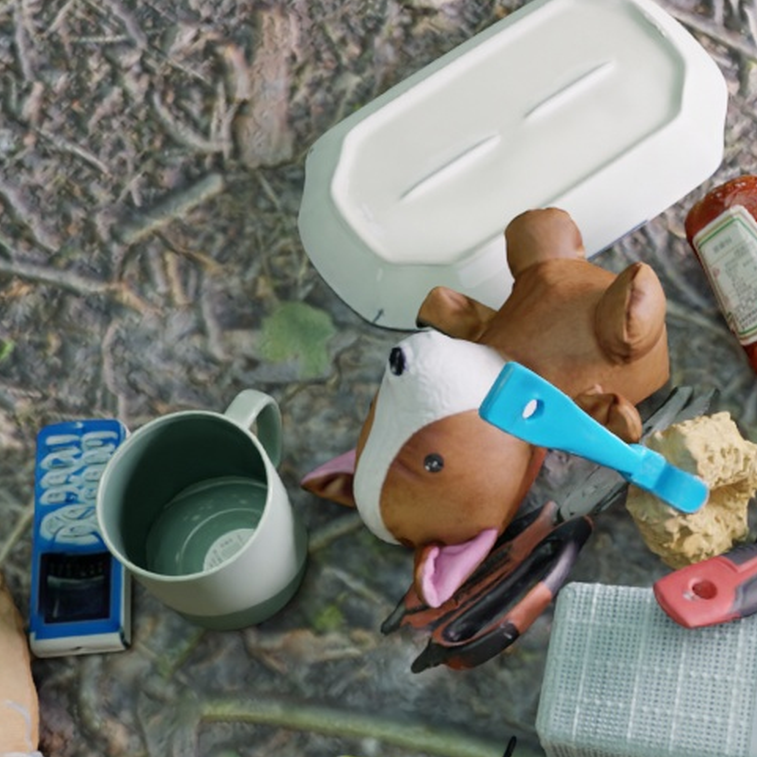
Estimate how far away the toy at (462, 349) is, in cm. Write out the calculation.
Opposite edges: (358, 516), (651, 268)
Real size parallel to the image plane ≈ 19.3 cm
Size in pixels = √((651 - 358)² + (516 - 268)²) = 384 px
Focal length ≈ 1440 px
Depth = focal length · real size / size in pixels = 1440 · 19.3 / 384 = 72.4 cm
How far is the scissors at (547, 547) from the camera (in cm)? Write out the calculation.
Opposite edges: (411, 669), (709, 387)
Real size parallel to the image plane ≈ 21.2 cm
Size in pixels = √((709 - 411)² + (669 - 387)²) = 410 px
Depth = focal length · real size / size in pixels = 1440 · 21.2 / 410 = 74.5 cm
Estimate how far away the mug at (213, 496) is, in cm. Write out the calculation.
Opposite edges: (245, 389), (245, 627)
Real size parallel to the image plane ≈ 11.8 cm
Size in pixels = 627 - 389 = 238 px
Depth = focal length · real size / size in pixels = 1440 · 11.8 / 238 = 71.4 cm
